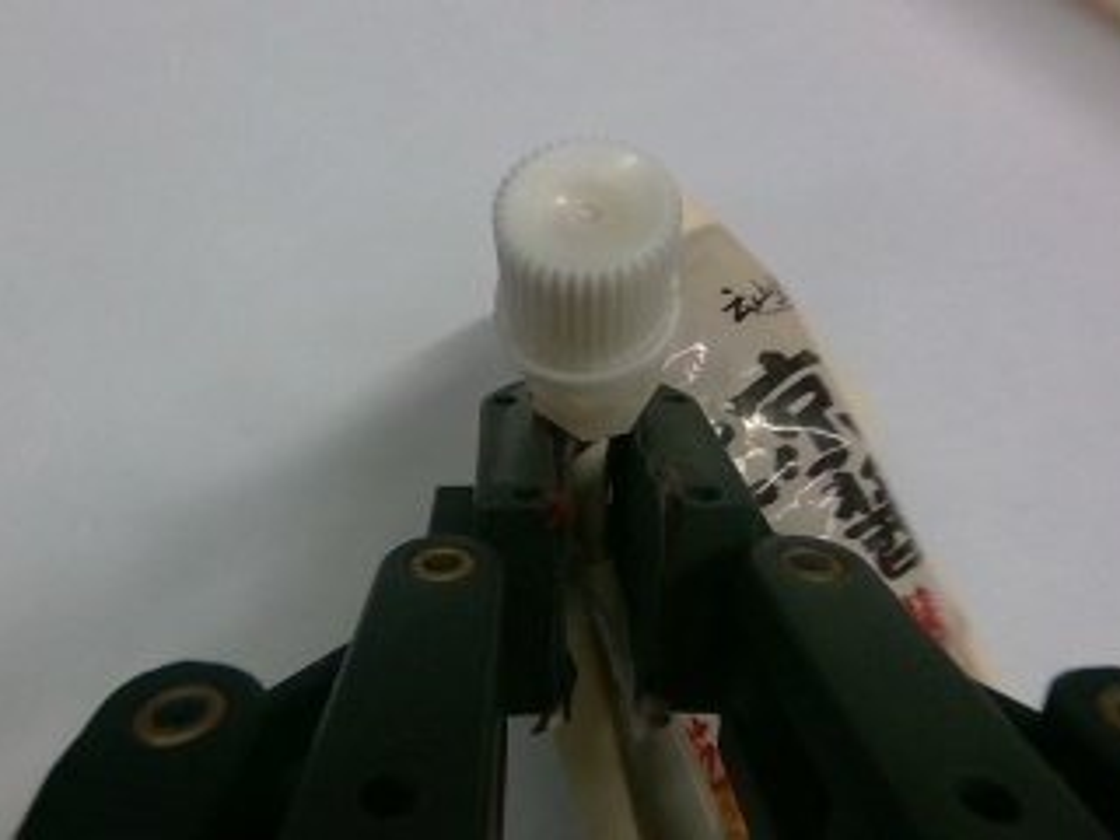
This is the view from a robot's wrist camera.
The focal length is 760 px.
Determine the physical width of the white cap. 0.02 m
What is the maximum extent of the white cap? 0.03 m
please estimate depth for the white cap 0.08 m
